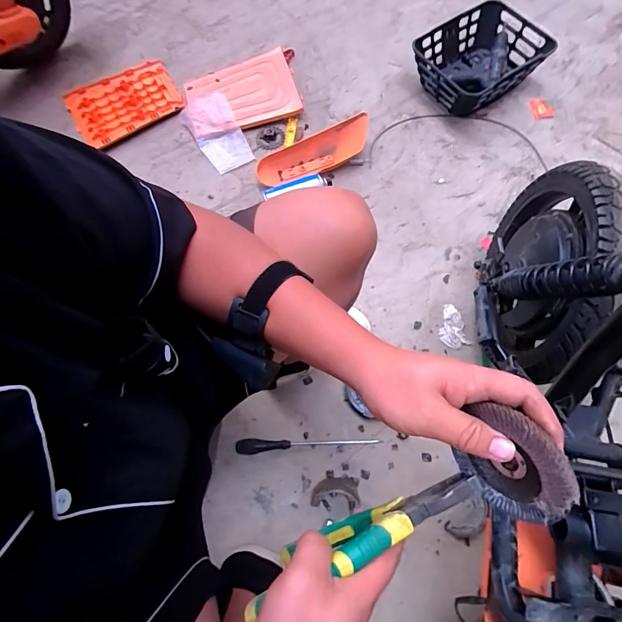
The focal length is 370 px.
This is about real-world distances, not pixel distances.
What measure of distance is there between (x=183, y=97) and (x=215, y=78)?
0.117m

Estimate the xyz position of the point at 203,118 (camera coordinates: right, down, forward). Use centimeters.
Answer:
(-32.0, -57.1, 110.4)

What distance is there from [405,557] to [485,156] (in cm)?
105.4

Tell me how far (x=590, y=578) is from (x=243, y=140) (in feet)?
3.980

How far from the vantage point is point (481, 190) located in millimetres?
1040

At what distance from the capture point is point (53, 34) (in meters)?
1.199

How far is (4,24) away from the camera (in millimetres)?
985

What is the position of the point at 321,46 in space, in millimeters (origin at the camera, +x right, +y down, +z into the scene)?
(36, -881, 1243)

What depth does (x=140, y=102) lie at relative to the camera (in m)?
1.180

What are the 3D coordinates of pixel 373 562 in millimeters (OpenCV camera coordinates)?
(47, 190, 282)

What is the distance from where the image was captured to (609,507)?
1.534 ft

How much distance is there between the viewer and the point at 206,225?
350 millimetres

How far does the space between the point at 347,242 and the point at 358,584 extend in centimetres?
30.4

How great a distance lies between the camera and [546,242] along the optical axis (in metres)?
0.650

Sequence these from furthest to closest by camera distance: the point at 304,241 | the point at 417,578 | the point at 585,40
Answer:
the point at 585,40
the point at 417,578
the point at 304,241

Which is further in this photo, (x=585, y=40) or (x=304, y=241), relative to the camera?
(x=585, y=40)

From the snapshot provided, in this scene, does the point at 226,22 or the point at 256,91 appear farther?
the point at 226,22

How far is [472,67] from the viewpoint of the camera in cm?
116.8

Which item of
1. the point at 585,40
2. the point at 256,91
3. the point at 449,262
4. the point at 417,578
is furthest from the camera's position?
the point at 585,40

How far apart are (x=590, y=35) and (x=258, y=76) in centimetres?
113.9

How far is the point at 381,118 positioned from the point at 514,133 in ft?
1.306

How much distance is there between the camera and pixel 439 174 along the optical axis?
1.074 metres

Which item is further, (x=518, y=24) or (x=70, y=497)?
(x=518, y=24)
